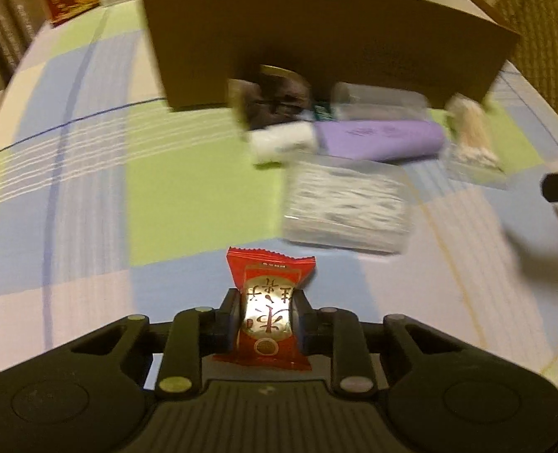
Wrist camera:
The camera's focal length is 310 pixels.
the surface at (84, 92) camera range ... 10.8 in.
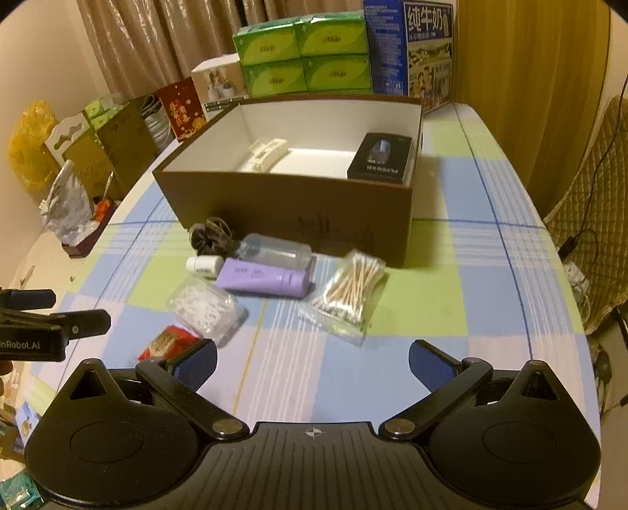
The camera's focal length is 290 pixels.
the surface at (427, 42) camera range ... 16.8 in.
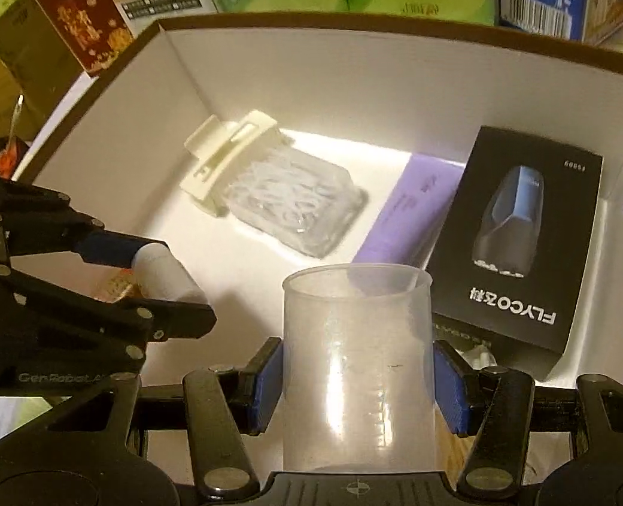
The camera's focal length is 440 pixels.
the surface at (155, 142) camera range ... 12.7 in.
